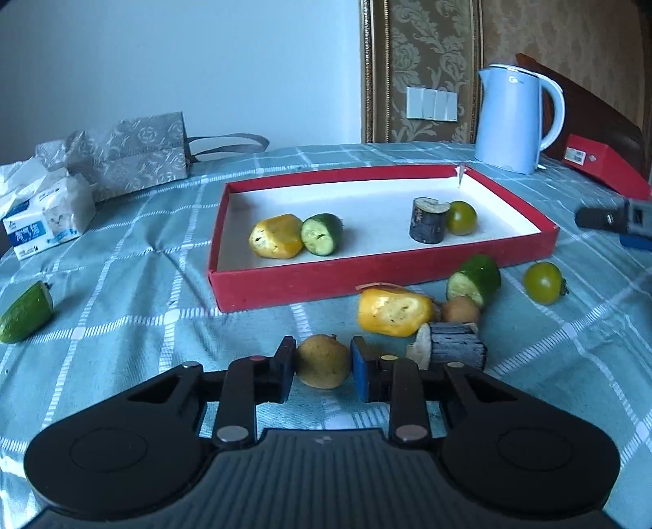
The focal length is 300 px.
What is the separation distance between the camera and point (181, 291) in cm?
21.9

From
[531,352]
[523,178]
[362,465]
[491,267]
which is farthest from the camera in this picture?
[523,178]

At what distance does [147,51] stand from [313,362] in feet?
2.626

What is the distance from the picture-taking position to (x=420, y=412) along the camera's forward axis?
68 millimetres

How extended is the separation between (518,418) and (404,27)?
86.4 centimetres

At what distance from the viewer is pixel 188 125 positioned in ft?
2.091

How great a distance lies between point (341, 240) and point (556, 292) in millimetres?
191

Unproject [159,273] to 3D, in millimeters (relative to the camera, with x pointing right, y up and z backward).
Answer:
(-144, -2, -241)

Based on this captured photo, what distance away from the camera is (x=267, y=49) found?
1.929 ft

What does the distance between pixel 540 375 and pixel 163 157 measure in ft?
1.811

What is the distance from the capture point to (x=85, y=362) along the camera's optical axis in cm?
15.7

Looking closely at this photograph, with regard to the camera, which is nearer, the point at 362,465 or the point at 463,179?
the point at 362,465

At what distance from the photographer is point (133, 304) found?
20.5 centimetres

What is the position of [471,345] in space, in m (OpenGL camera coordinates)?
(0.072, -0.036, -0.132)

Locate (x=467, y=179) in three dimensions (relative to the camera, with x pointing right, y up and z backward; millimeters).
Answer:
(199, 127, -375)

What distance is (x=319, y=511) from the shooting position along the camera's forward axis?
39mm

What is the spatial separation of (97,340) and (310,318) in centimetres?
16.0

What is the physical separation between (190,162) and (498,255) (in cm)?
55.6

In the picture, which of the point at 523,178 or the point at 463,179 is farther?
the point at 523,178

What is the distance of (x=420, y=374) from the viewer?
8.9cm

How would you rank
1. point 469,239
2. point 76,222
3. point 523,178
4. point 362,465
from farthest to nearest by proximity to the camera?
point 523,178 → point 76,222 → point 469,239 → point 362,465

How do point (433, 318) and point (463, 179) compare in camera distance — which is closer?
point (433, 318)

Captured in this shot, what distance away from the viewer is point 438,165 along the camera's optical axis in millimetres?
377
